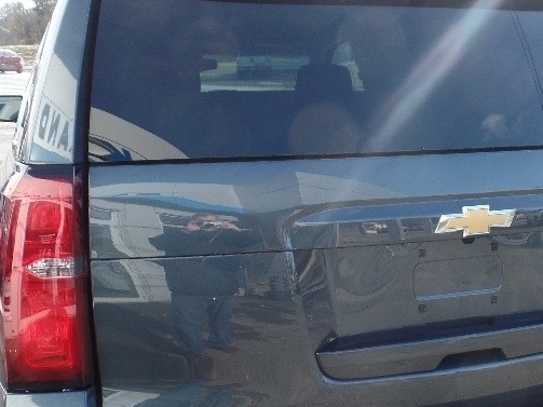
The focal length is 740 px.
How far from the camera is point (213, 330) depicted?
70.4 inches

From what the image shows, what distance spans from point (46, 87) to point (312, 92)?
2.15 ft

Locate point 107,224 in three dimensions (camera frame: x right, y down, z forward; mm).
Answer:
(-372, 48, 1741)

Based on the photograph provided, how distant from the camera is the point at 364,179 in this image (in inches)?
72.0

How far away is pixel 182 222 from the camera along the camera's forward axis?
1747 mm

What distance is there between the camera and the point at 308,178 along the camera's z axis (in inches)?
71.1

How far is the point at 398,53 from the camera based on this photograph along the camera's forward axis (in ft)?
6.56

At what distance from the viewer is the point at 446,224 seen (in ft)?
6.08

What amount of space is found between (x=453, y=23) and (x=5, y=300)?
4.53ft

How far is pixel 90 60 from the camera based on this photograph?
1.83 m

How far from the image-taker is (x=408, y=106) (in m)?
1.96

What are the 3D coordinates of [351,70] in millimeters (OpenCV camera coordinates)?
(212, -349, 1950)

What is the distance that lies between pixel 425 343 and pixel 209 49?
938mm

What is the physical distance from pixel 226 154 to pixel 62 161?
376 mm

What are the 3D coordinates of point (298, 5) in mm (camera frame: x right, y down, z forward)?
(74, -520, 1973)

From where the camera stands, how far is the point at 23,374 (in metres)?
1.80

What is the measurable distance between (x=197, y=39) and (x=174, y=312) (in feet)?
2.23

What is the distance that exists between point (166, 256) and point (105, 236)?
0.15m
